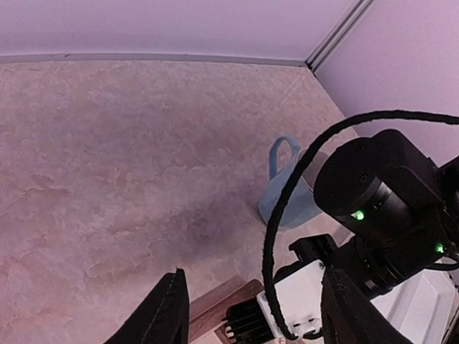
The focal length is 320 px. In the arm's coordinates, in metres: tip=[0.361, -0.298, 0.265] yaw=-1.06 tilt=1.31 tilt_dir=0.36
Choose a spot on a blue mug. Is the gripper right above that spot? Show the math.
Blue mug: pixel (300, 210)
Where the gripper would land: below the image
Gap right in the image ≈ 0.171 m
Gap up in the image ≈ 0.176 m
Image right, in the arm's axes = (cos(yaw), sin(yaw)) = (cos(-1.06), sin(-1.06)) = (0.489, -0.872)
Image up, in the arm's axes = (-sin(yaw), cos(yaw)) = (0.872, 0.489)
Move = gap right × image right + gap up × image up = 0.171 × (0.489, -0.872) + 0.176 × (0.872, 0.489) = (0.237, -0.063) m
Target = tip + move = (0.361, -0.298) + (0.237, -0.063) = (0.598, -0.361) m
Distance to move = √(0.237² + (-0.063)²) = 0.245 m
Lined up (within 0.02 m)? 0.245 ≥ 0.02, so no
